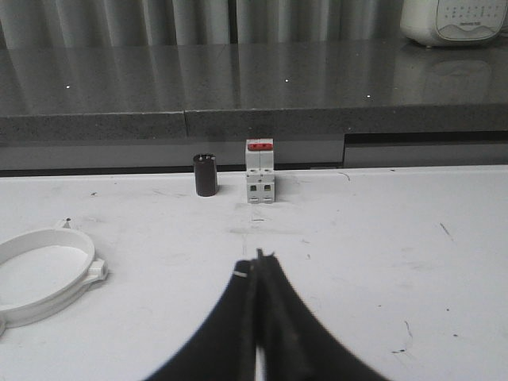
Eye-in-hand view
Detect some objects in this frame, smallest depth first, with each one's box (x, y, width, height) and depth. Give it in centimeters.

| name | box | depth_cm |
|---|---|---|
| white plastic ring | [0, 220, 108, 115] | 37.7 |
| white rectangular block | [245, 139, 30, 64] | 49.0 |
| black cylinder | [194, 154, 24, 43] | 51.0 |
| white appliance | [401, 0, 107, 47] | 88.6 |

